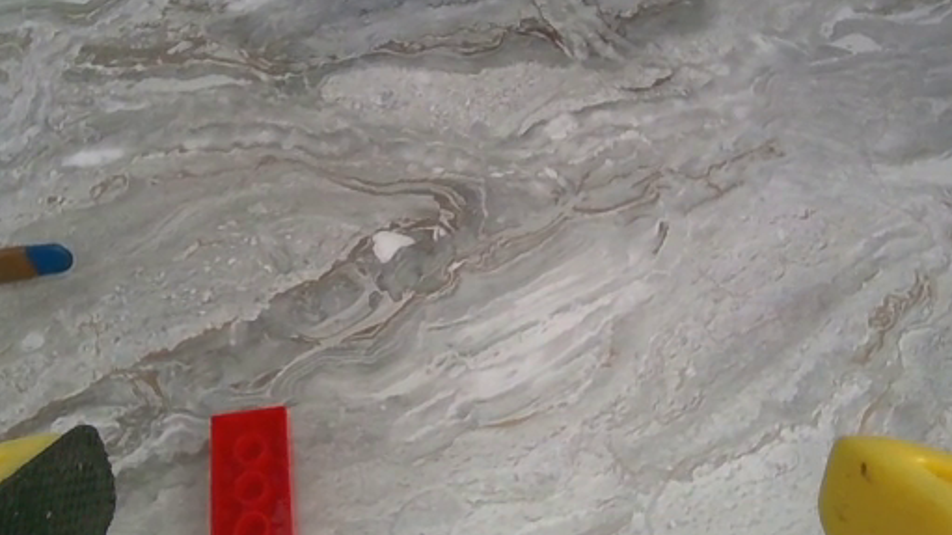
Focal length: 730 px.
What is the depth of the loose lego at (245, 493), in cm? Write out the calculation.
True span ≈ 3.4 cm
Endpoints: (209, 493), (293, 493)
Span in the image = 293 - 209 = 84 px
Distance = focal length * true span / span in the image = 730 * 3.4 / 84 = 29.5 cm
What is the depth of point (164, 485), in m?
0.314
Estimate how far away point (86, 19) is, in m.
0.483
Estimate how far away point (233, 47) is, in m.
0.475
